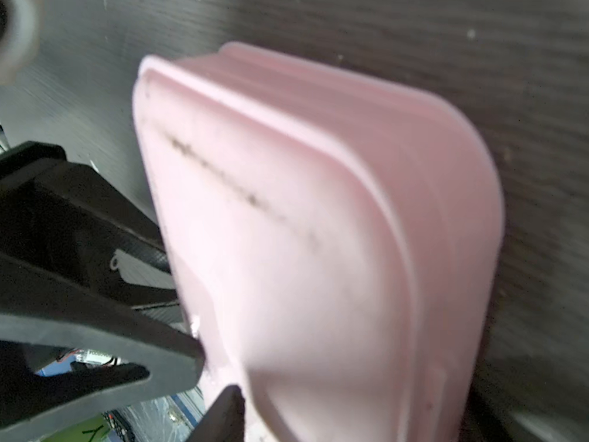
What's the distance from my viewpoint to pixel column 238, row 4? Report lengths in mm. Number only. 95
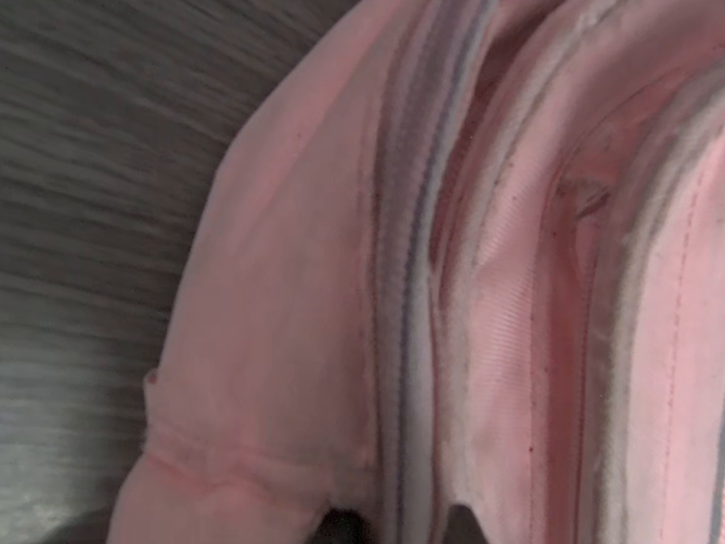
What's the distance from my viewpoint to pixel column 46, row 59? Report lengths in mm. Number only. 95
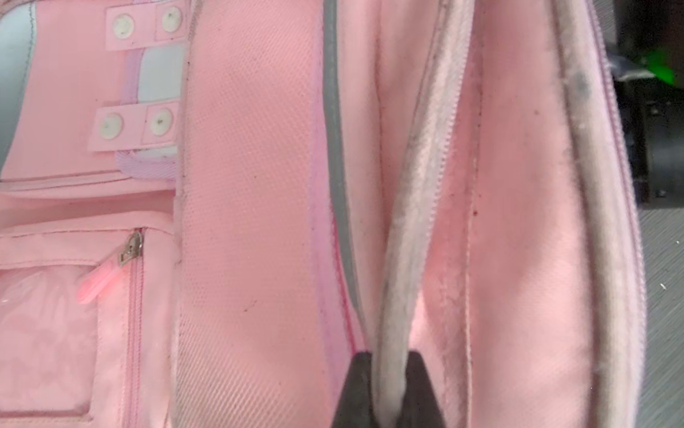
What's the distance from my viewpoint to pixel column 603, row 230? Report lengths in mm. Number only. 78
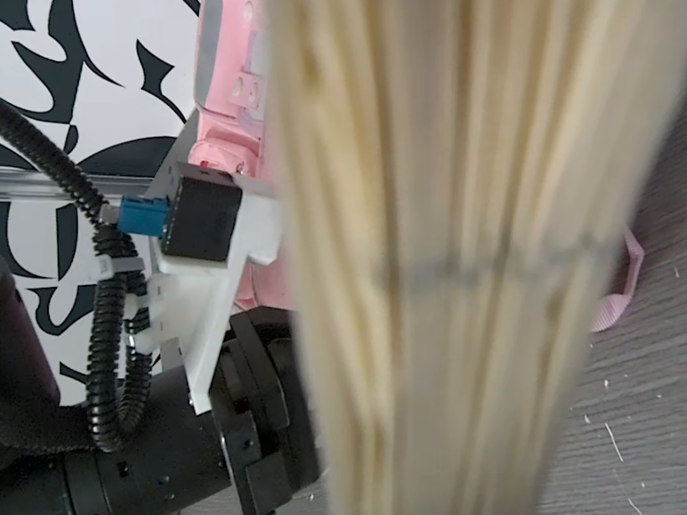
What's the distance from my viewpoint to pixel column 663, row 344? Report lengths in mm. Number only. 234
